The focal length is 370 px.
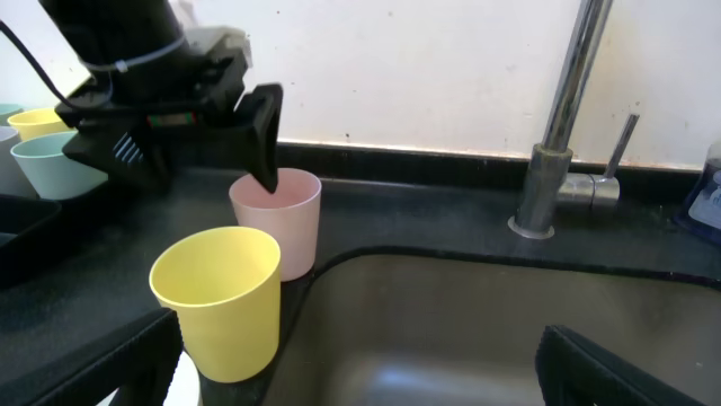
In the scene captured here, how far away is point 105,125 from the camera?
0.221m

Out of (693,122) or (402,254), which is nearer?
(402,254)

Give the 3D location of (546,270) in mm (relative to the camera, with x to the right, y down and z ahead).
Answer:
(189, 64, 368)

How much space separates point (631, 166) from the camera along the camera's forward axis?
45.5 centimetres

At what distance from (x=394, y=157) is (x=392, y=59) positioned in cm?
12.1

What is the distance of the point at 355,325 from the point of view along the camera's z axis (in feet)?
1.055

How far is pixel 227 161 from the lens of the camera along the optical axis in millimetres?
523

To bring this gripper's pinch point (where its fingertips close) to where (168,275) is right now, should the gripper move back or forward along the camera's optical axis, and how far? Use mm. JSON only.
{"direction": "forward", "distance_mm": 132}

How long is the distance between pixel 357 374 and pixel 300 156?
1.020 feet

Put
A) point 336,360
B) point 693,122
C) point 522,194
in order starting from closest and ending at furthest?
point 336,360 < point 522,194 < point 693,122

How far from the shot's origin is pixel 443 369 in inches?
11.04

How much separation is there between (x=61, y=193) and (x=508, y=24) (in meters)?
0.514

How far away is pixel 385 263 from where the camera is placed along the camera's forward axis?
1.237 ft

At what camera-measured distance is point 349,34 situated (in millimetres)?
435

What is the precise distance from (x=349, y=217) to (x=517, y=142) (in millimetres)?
235

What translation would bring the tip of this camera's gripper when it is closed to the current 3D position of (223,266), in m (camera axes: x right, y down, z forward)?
(-0.097, 0.009, 0.167)

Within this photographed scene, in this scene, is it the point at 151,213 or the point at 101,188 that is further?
the point at 151,213

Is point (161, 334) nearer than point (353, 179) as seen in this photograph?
Yes

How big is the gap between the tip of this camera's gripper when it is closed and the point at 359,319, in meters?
0.239

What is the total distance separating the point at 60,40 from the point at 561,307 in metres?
0.682

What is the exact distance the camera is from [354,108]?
47.7 cm

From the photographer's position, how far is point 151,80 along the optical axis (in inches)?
8.18

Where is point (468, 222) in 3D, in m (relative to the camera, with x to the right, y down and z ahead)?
(0.125, 0.018, 0.423)

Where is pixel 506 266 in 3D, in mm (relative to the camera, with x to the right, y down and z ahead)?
(150, 61, 374)

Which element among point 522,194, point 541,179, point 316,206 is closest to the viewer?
point 316,206

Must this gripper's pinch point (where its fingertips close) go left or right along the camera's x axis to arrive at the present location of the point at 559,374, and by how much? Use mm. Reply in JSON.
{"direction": "right", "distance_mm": 48}

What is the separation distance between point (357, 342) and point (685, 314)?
0.976ft
